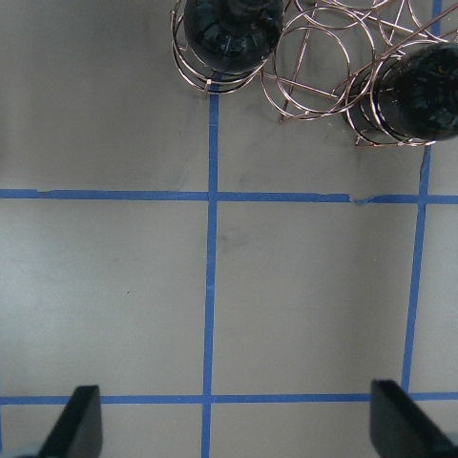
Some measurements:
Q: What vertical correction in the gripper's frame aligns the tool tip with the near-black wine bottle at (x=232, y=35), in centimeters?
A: 17.4 cm up.
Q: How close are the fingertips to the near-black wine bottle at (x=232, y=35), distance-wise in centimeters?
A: About 23.0 cm.
